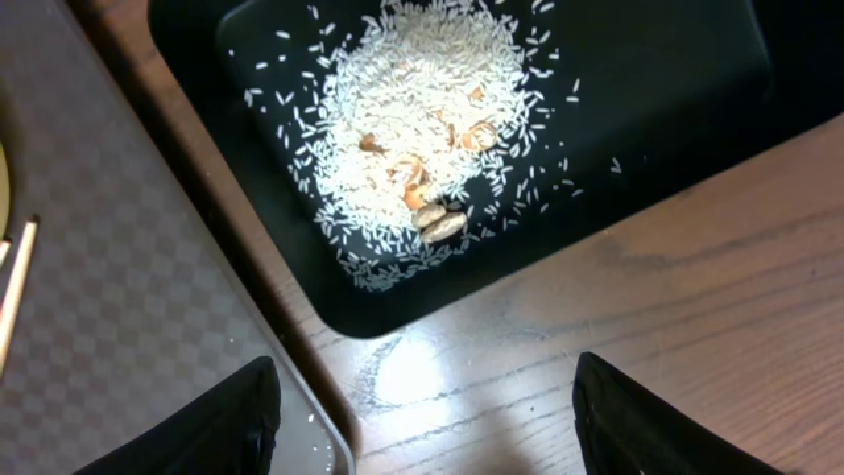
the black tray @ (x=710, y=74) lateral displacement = right 15.0 centimetres
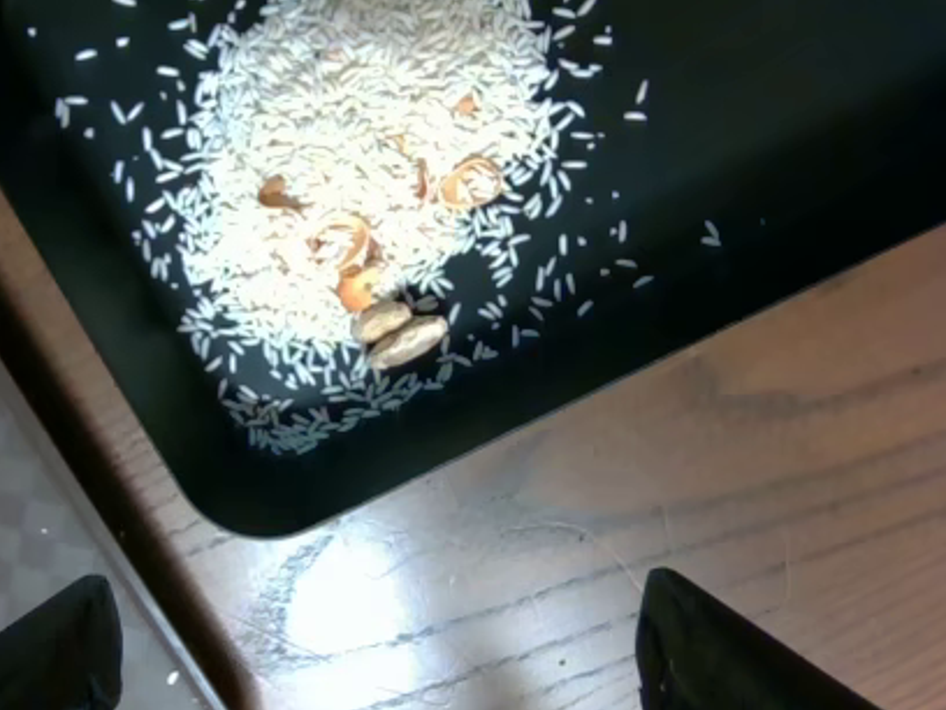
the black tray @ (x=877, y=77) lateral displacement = right 14.9 centimetres
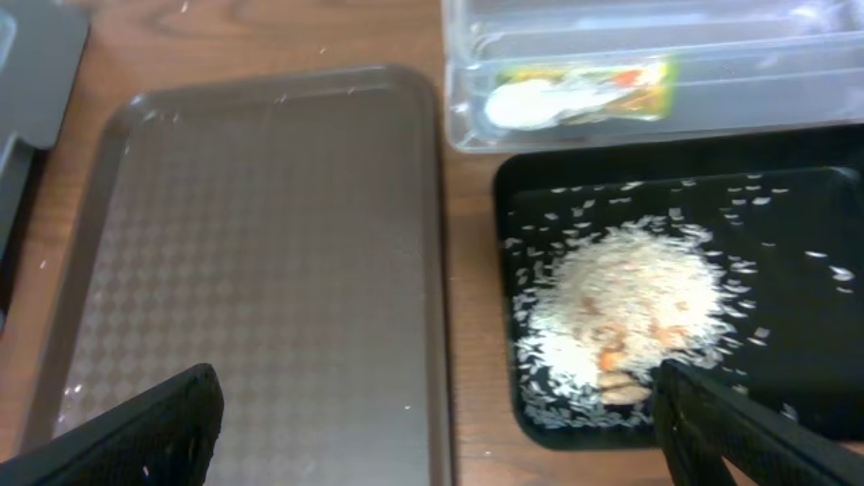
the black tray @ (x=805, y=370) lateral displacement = right 23.4 centimetres
